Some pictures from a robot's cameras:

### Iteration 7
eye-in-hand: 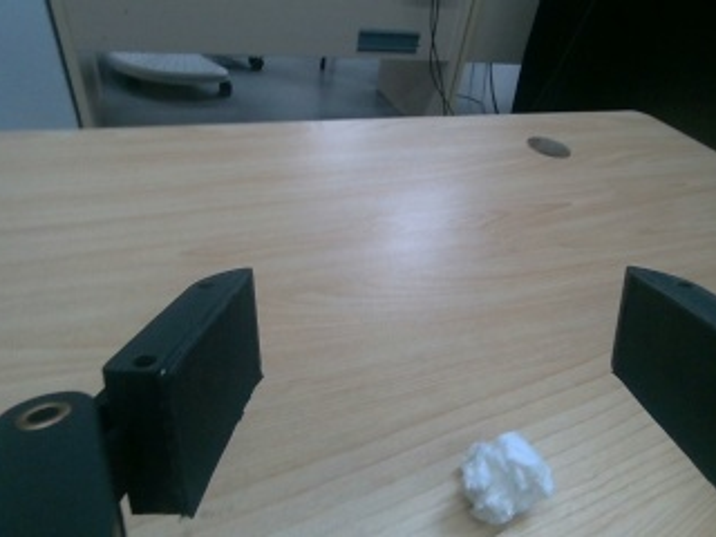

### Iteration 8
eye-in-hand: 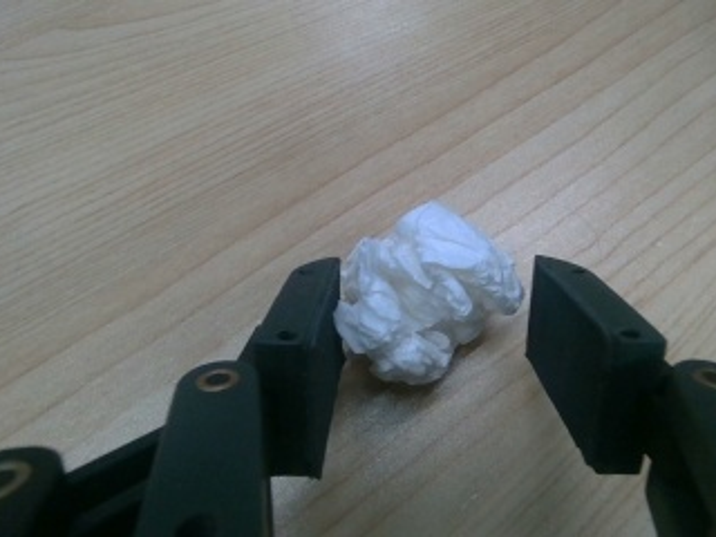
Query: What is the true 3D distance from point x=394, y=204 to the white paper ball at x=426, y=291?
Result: About 0.049 metres
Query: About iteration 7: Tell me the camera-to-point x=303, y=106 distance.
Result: About 1.993 metres
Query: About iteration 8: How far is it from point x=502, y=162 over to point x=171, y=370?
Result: About 0.102 metres
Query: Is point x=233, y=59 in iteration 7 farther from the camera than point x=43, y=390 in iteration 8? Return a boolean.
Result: True
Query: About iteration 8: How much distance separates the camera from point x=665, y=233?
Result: About 0.123 metres
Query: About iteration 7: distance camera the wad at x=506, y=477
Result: About 0.194 metres
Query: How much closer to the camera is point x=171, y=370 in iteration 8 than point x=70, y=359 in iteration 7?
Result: 0.127 metres
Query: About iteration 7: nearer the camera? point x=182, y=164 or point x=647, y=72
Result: Point x=182, y=164
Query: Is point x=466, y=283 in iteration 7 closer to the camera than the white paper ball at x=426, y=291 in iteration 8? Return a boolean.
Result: False
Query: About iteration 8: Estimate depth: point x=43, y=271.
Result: About 0.128 metres
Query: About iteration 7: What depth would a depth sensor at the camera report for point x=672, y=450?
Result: About 0.239 metres
